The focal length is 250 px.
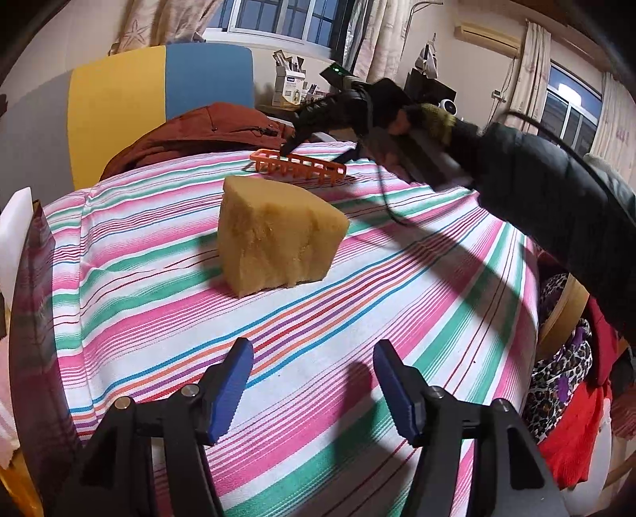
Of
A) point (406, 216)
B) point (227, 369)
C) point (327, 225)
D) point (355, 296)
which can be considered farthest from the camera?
point (406, 216)

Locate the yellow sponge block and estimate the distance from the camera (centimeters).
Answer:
[278,235], 13.4 centimeters

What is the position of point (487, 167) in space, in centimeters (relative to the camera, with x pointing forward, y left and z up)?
(16.4, -16.0, 10.1)

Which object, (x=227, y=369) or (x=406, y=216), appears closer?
(x=227, y=369)

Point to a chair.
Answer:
(158, 92)

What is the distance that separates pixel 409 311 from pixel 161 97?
962 millimetres

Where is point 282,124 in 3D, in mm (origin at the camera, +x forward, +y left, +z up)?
(524, 77, 384)

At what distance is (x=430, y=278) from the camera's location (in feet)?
0.667

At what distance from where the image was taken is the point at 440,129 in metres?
0.180

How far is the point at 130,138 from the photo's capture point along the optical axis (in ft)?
1.813

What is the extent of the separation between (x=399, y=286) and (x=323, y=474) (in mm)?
146

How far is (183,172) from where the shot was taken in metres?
0.291

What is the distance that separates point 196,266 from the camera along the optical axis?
165 millimetres

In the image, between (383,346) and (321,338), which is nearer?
(383,346)

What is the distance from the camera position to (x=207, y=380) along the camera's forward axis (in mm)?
80

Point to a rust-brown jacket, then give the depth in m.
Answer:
(207, 127), 0.368 m

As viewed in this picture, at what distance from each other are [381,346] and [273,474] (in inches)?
3.05

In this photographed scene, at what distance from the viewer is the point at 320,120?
0.785 ft

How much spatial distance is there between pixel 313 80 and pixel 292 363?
165.6cm

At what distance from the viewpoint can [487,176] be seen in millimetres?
169
